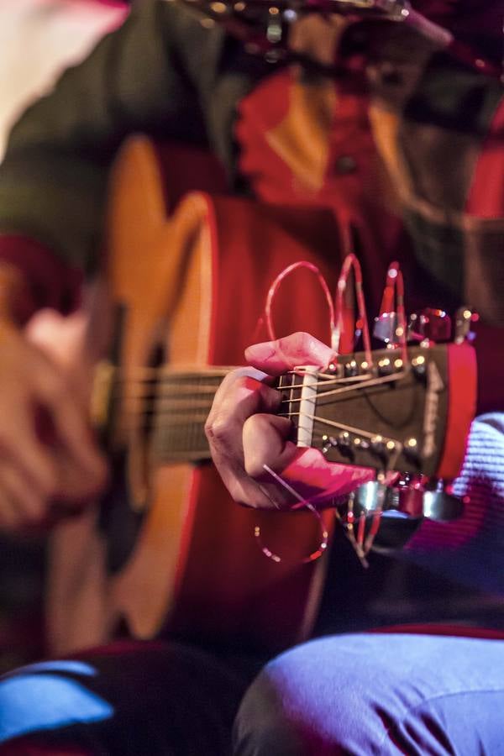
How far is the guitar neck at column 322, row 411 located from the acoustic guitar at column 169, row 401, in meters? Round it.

Around 0.37 meters, point to point.

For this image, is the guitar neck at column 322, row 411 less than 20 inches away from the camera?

No.

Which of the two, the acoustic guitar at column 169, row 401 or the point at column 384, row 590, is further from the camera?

Farther: the acoustic guitar at column 169, row 401

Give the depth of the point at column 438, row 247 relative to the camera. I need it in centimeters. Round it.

The depth is 91 centimeters.

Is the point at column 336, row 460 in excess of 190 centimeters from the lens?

No.

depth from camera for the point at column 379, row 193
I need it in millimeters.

It's roughly 988 millimeters from the lens.

